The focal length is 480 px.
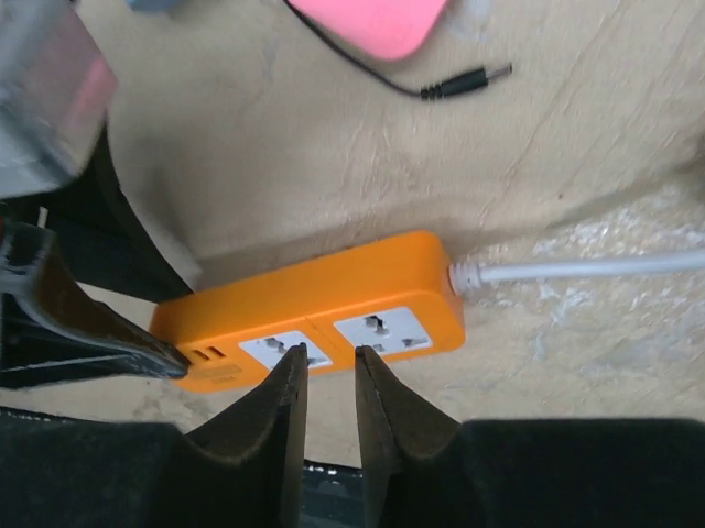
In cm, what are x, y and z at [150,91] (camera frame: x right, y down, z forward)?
(-10.0, -8.5, 23.2)

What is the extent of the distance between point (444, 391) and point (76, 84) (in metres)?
0.21

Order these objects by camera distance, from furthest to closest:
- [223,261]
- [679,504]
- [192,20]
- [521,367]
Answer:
1. [223,261]
2. [521,367]
3. [192,20]
4. [679,504]

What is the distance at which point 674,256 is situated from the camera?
0.567 ft

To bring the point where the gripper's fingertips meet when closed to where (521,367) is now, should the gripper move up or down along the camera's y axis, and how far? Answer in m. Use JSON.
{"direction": "down", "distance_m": 0.023}

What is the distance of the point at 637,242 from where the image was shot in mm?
200

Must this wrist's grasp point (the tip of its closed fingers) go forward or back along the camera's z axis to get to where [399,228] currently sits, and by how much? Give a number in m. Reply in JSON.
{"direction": "forward", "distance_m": 0.078}

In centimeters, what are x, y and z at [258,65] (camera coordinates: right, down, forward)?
(-4.2, -8.9, 21.4)

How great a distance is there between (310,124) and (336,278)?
0.07 m

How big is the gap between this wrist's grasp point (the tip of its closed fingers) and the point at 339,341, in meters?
0.06

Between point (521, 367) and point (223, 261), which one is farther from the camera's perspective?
point (223, 261)

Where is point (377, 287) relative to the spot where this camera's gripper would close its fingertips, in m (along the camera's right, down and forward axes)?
(0.016, -0.019, 0.045)

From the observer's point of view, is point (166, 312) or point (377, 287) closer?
point (377, 287)

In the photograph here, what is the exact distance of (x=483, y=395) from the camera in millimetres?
247

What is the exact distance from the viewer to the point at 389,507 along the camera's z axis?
2.44 inches

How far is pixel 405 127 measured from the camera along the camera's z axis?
8.16 inches

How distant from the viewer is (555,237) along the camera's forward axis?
8.20 inches

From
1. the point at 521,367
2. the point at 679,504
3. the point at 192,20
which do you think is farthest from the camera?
the point at 521,367

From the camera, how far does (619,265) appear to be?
7.38 inches

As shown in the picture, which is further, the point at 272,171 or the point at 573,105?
the point at 272,171

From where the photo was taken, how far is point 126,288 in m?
0.23

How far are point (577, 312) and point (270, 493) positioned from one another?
192 mm

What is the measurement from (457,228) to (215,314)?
0.389 feet

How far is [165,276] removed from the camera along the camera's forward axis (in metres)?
0.23

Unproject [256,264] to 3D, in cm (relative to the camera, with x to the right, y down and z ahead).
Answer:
(-5.2, 0.0, 25.4)

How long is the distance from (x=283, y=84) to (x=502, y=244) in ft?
0.40

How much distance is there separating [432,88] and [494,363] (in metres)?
0.13
